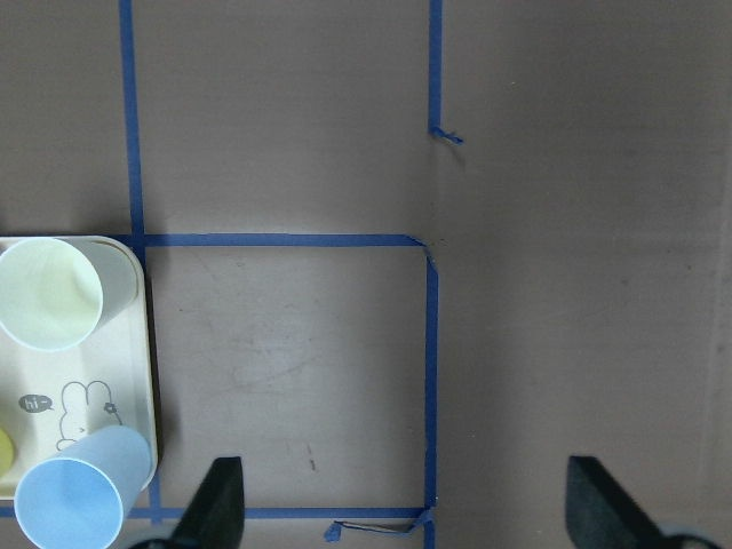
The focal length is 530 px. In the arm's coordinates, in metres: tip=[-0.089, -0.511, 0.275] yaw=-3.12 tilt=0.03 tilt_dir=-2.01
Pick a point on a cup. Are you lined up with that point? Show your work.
Cup: at (64, 288)
Going straight down, the gripper lands at: (382, 317)
Offset right in the picture: about -0.259 m
Offset up in the picture: about 0.029 m
Picture right, in the arm's axes = (cos(yaw), sin(yaw)) = (cos(-3.12), sin(-3.12)) = (-1.000, -0.022)
Picture up, in the arm's axes = (-sin(yaw), cos(yaw)) = (0.022, -1.000)
Move = offset right * picture right + offset up * picture up = -0.259 * (-1.000, -0.022) + 0.029 * (0.022, -1.000) = (0.260, -0.023) m
Goal = tip + move = (-0.089, -0.511) + (0.260, -0.023) = (0.171, -0.534) m
Distance to move = sqrt(0.260^2 + (-0.023)^2) = 0.261 m
Lined up (within 0.02 m)? 0.261 >= 0.02, so no
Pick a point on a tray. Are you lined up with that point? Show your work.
Tray: at (62, 395)
Going straight down, the gripper lands at: (382, 317)
Offset right in the picture: about -0.270 m
Offset up in the picture: about -0.062 m
Picture right, in the arm's axes = (cos(yaw), sin(yaw)) = (cos(-3.12), sin(-3.12)) = (-1.000, -0.022)
Picture up, in the arm's axes = (-sin(yaw), cos(yaw)) = (0.022, -1.000)
Move = offset right * picture right + offset up * picture up = -0.270 * (-1.000, -0.022) + (-0.062) * (0.022, -1.000) = (0.269, 0.068) m
Goal = tip + move = (-0.089, -0.511) + (0.269, 0.068) = (0.180, -0.443) m
Distance to move = sqrt(0.269^2 + 0.068^2) = 0.277 m
Lined up (within 0.02 m)? 0.277 >= 0.02, so no
